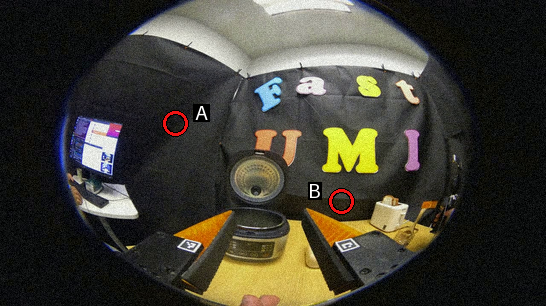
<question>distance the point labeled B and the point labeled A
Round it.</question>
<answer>1.16m</answer>
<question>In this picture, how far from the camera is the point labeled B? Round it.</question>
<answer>0.64m</answer>
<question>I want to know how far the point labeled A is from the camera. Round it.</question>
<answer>0.71m</answer>
